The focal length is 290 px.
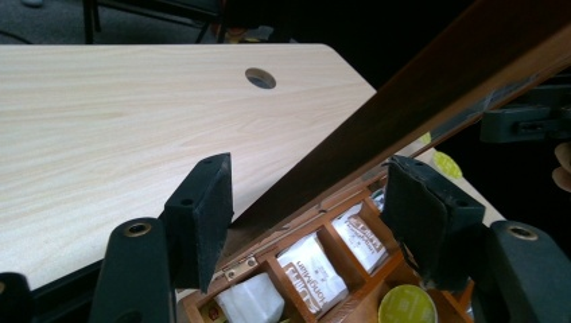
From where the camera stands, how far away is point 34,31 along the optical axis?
1.122 meters

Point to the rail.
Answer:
(404,106)

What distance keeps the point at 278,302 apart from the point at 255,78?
32.9cm

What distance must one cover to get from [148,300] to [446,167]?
1.540 feet

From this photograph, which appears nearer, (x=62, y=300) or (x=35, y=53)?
(x=62, y=300)

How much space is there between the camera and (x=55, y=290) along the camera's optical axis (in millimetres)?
59

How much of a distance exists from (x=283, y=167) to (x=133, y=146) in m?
0.158

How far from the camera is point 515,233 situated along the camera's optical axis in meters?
0.062

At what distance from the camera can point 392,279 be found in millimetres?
285

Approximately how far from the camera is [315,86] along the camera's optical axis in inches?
19.46

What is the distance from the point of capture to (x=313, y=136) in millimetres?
404

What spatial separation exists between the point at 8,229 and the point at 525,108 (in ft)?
1.225

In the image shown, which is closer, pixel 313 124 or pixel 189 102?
pixel 189 102

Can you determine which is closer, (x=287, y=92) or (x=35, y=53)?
(x=35, y=53)

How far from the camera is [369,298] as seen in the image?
0.274 metres

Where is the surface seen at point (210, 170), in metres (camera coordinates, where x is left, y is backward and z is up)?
(0.022, -0.086, -0.002)

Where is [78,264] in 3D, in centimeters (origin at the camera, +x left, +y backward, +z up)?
(14.5, -20.3, -7.2)

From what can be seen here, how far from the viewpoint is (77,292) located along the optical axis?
61 mm
